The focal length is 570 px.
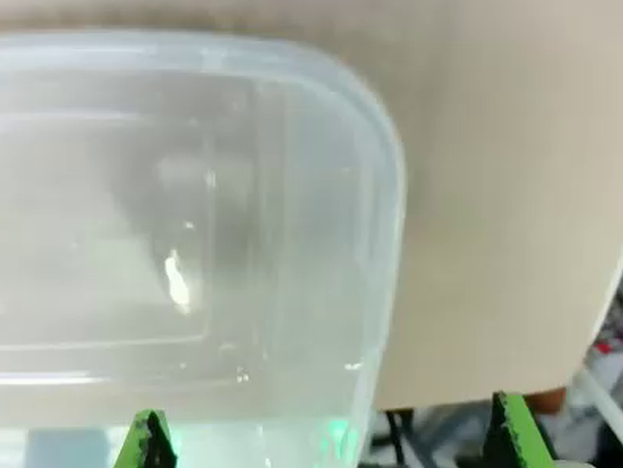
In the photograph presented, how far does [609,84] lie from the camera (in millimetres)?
257

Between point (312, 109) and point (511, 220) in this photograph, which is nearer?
point (312, 109)

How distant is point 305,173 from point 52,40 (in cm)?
12.0

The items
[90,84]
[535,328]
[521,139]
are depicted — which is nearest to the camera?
[90,84]

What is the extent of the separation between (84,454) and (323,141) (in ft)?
0.712

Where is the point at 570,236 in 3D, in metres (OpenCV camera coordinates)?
(0.143, -0.001, 0.295)

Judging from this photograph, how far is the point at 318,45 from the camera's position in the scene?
0.736 ft

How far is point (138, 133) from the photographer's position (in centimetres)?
22.6

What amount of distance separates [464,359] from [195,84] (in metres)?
0.215

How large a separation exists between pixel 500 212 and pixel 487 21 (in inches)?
3.81

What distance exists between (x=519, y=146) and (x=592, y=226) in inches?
2.98

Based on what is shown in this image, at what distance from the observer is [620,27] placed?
9.58 inches

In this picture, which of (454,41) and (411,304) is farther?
(411,304)

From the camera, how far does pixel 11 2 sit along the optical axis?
190 millimetres

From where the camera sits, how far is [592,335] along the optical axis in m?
0.338

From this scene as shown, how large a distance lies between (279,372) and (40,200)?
15.1cm

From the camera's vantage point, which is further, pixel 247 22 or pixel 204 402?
pixel 204 402

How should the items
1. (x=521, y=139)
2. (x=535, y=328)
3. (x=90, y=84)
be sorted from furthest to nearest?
1. (x=535, y=328)
2. (x=521, y=139)
3. (x=90, y=84)

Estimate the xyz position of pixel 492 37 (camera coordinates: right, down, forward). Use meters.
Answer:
(0.079, -0.088, 0.236)

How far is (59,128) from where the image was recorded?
0.713ft

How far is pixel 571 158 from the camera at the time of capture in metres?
0.273

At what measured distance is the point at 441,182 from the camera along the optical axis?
26.4 cm

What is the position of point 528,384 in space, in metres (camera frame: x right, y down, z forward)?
(0.142, 0.097, 0.347)
